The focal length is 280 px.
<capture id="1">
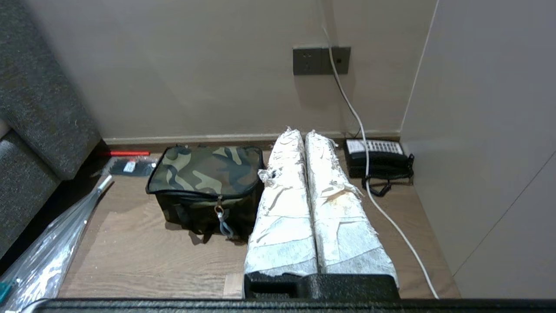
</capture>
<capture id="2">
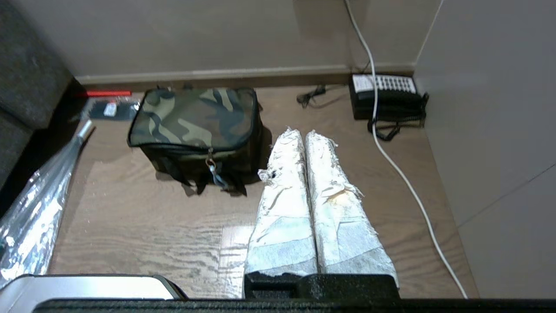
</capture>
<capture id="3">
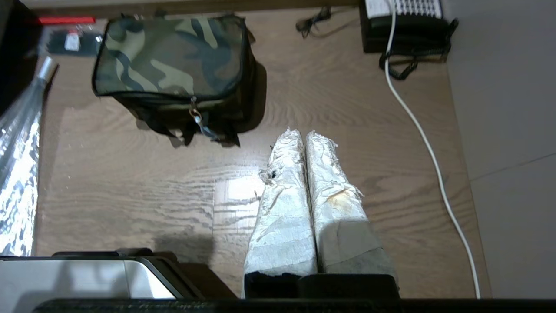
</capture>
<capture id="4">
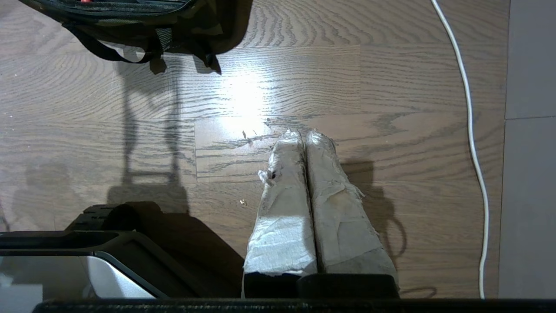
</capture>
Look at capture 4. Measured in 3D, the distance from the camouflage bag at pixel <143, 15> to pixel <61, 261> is 32 centimetres.
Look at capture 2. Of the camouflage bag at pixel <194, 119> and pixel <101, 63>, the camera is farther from pixel <101, 63>.
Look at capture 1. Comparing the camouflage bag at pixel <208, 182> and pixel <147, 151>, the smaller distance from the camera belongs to the camouflage bag at pixel <208, 182>.
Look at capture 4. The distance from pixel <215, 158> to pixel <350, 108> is 28 centimetres.
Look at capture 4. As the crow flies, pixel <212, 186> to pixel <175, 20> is 30 centimetres.
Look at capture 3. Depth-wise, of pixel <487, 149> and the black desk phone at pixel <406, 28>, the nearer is pixel <487, 149>.
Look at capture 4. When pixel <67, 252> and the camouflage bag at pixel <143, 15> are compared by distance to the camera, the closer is pixel <67, 252>.
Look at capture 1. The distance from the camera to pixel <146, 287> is 74 centimetres.
